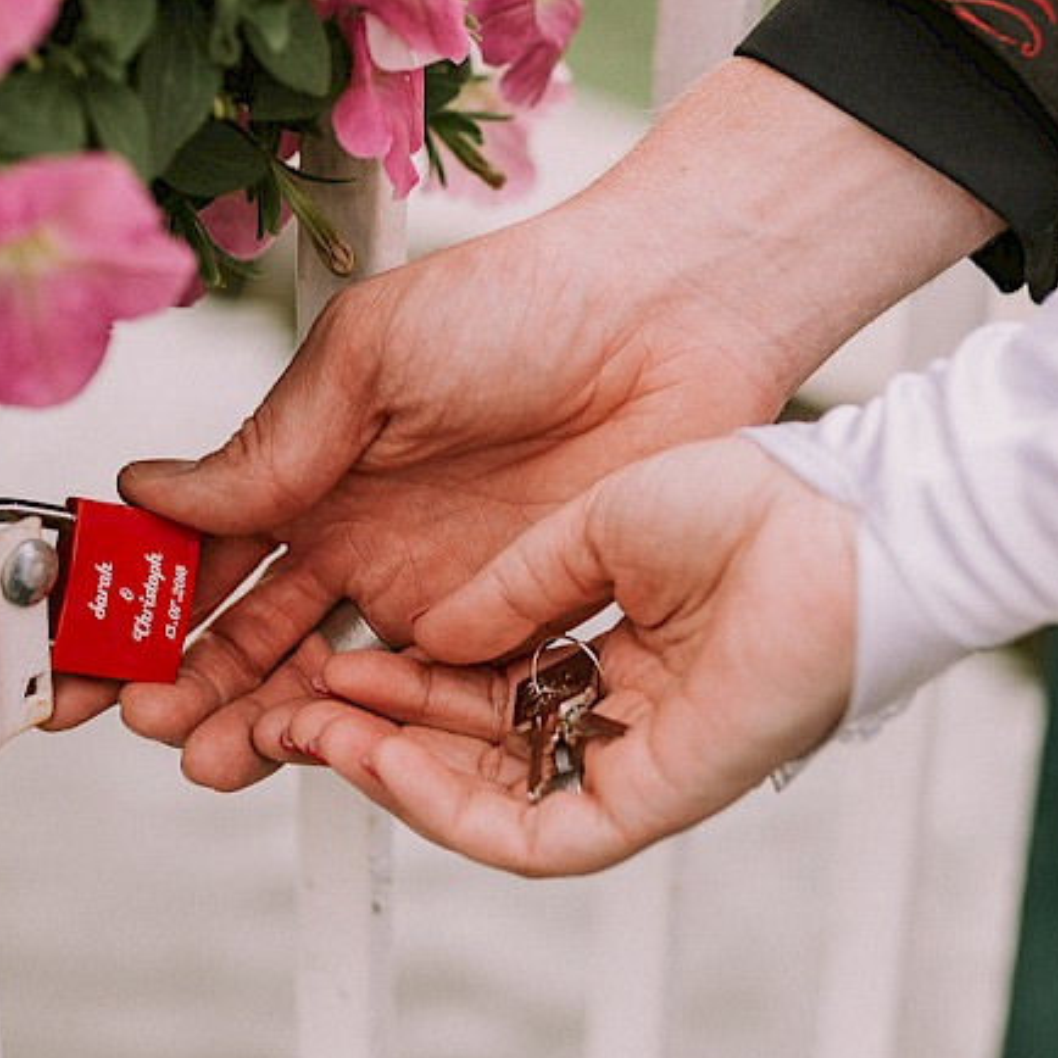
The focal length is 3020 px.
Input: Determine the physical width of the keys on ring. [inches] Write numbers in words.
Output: one inch
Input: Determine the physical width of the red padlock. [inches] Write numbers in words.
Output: two inches
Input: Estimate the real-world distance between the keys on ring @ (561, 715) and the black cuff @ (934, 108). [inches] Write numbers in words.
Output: eight inches
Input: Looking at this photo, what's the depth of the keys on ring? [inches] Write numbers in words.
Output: thirty-one inches
